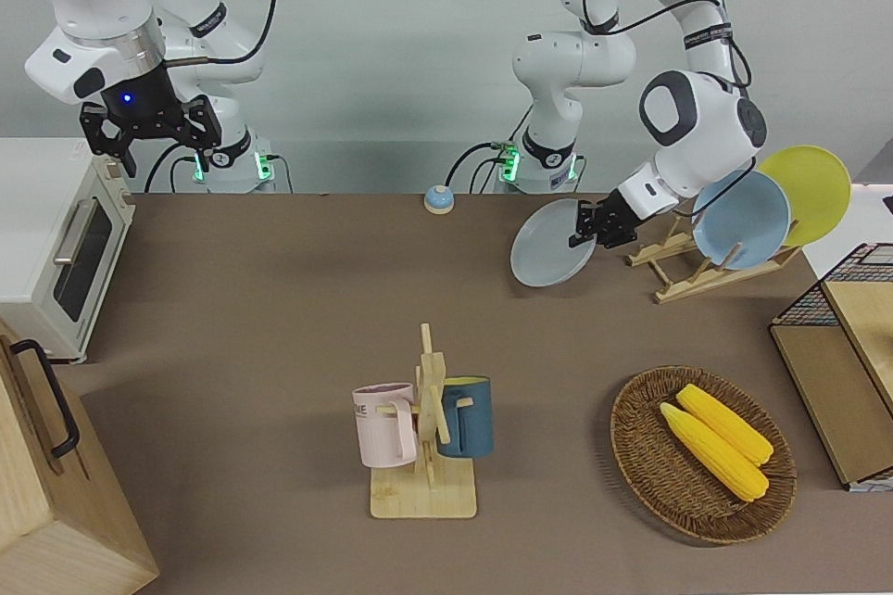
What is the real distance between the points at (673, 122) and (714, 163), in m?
0.082
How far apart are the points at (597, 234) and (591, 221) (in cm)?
2.8
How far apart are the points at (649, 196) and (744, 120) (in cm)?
15.3
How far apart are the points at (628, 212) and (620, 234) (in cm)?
9.9
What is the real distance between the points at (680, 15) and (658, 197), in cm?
30.4
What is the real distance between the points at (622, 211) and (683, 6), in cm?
32.4
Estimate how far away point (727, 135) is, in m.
0.771
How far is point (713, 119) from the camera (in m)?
0.785
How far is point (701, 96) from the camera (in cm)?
80.1
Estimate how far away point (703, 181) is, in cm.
82.9
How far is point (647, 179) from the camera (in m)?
0.861
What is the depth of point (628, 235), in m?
1.003
